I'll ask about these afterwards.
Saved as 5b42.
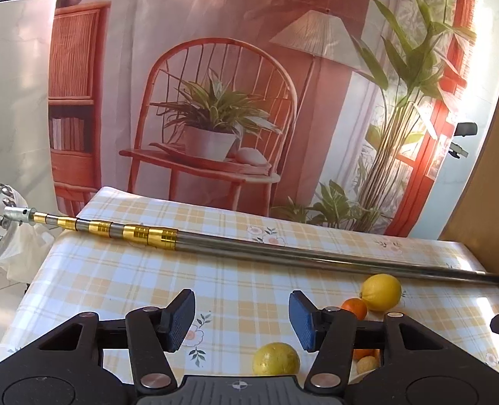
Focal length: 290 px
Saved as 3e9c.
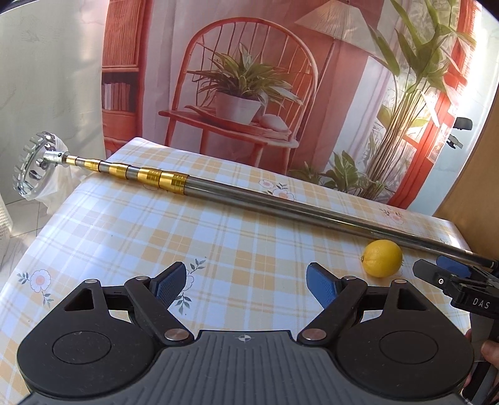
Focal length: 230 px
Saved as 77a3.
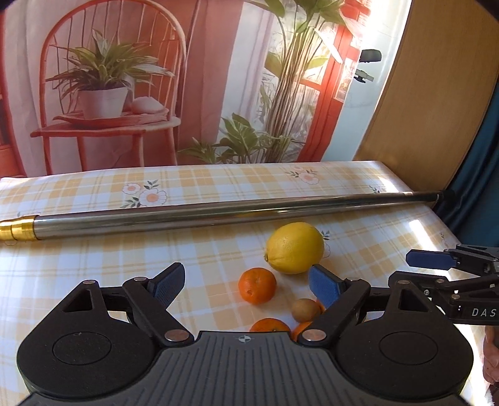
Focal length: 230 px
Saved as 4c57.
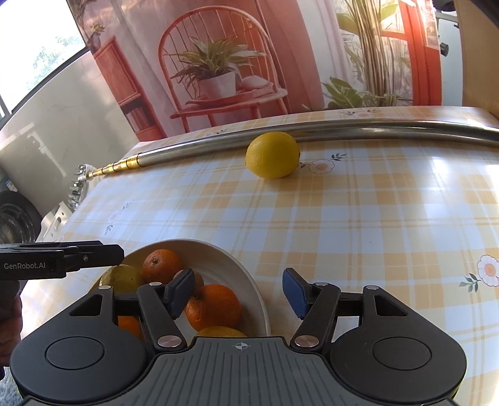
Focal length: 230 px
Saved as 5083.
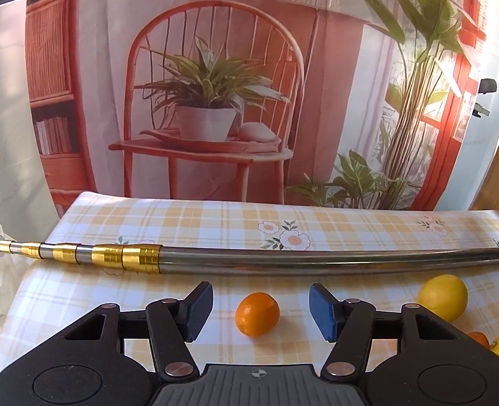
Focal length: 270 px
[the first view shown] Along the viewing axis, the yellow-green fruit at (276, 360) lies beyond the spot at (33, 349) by 17.8 cm.
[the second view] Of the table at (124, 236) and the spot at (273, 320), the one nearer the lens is the spot at (273, 320).
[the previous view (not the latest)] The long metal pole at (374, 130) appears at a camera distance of 24.6 cm.
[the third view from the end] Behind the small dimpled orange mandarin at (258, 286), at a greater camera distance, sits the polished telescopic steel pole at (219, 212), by 6.6 cm.
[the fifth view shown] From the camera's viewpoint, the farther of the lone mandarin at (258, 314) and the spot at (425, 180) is the spot at (425, 180).
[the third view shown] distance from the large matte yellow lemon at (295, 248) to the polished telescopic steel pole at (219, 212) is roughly 9.7 cm
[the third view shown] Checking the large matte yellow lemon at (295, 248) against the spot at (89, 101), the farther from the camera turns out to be the spot at (89, 101).
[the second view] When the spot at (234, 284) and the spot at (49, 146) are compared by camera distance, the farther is the spot at (49, 146).
